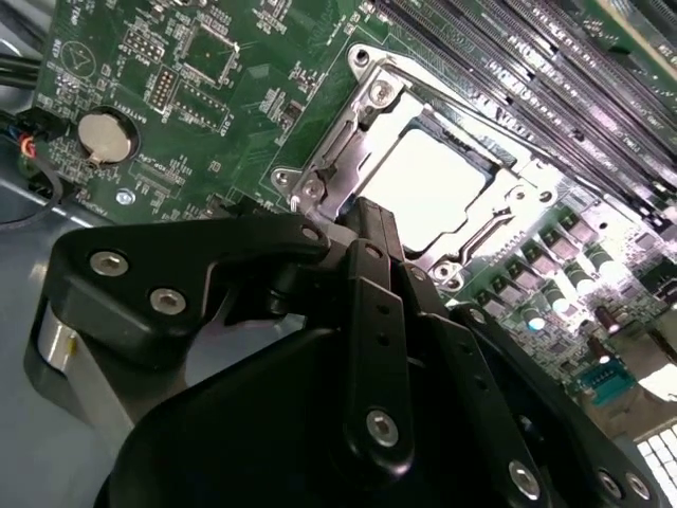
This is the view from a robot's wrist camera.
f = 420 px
depth of the spot at (x=325, y=199)
Reply in plain English.

Its depth is about 172mm.

Which is the more distant of the spot at (x=647, y=357) and the spot at (x=599, y=18)? Reply in plain English.

The more distant is the spot at (x=647, y=357).

Report the depth value at the spot at (x=658, y=16). Reply in plain English.

I'd say 133mm.

Quick one: depth of the spot at (x=394, y=193)? Reply in plain English.

Approximately 168mm.

